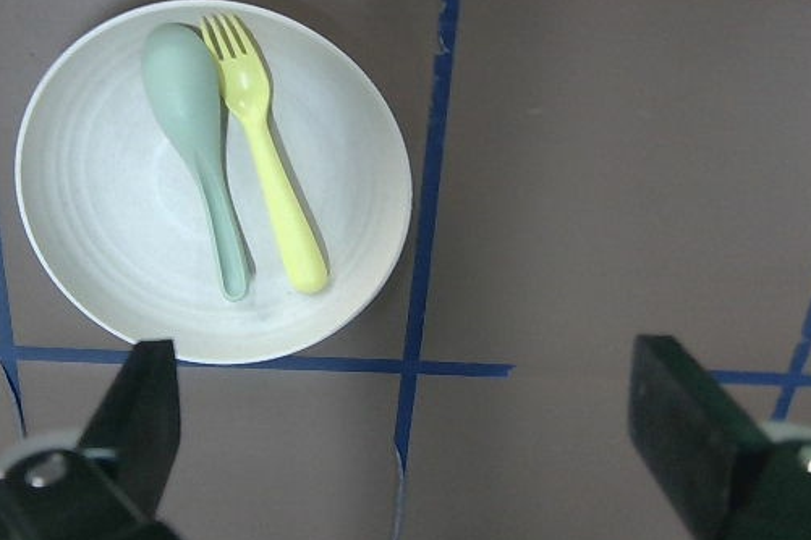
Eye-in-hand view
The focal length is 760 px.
forward gap from the fingertips along the gripper's pointing direction to the plate @ [110, 204]:
24.5 cm
forward gap from the fingertips along the gripper's pointing direction to the fork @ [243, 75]:
22.7 cm
forward gap from the fingertips along the gripper's pointing direction to the spoon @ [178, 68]:
21.4 cm
side shift to align with the fork:
6.8 cm left
the plate @ [110, 204] horizontal side vs hand:
Left
the spoon sideways distance from gripper:
9.7 cm left
